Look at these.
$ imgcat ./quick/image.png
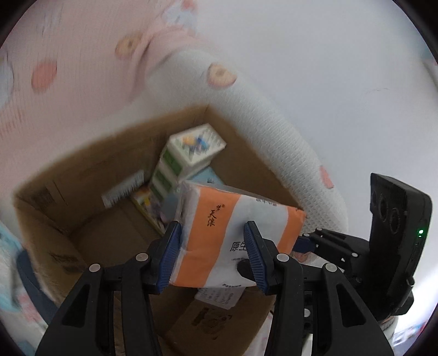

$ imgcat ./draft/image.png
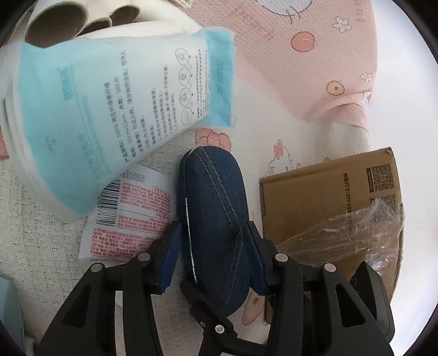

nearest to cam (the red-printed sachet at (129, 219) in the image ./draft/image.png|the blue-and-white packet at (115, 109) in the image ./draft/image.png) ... The blue-and-white packet
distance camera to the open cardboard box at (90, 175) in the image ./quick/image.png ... 0.15 m
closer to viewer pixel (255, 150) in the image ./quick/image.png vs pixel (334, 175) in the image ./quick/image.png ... Pixel (255, 150) in the image ./quick/image.png
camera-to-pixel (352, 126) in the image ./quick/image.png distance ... 0.27 m
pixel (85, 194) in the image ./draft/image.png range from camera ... 0.06 m
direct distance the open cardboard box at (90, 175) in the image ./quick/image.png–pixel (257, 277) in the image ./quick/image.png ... 0.19 m
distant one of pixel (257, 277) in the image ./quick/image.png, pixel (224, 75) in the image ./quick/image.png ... Pixel (224, 75) in the image ./quick/image.png
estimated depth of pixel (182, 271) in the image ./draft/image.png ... 0.12 m
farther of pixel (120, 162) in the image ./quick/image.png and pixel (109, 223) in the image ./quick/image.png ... Pixel (109, 223) in the image ./quick/image.png
